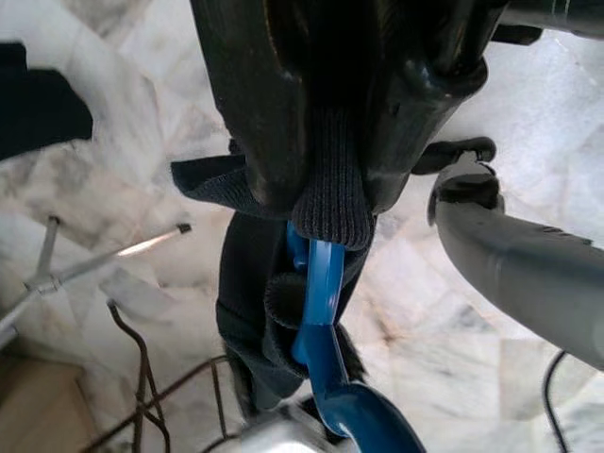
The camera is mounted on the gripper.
Estimate the camera's range to point x=248, y=176. Use cm. Number only.
7.8

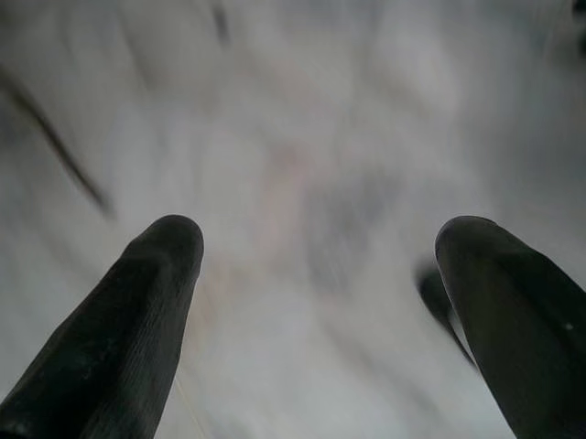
Estimate the camera's range to point x=103, y=80. Use cm. Number only.
78.1

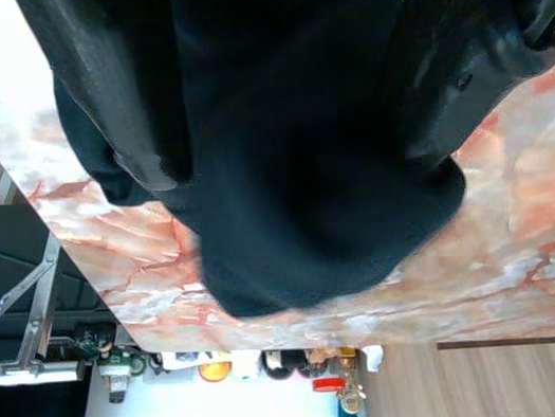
Estimate the camera's range to point x=452, y=293. Use cm. Number only.
52.3

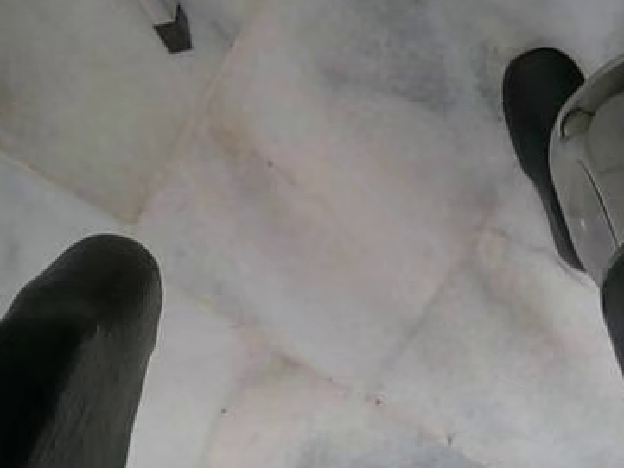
Estimate the camera's range to point x=521, y=332. Use cm. Number only.
59.1

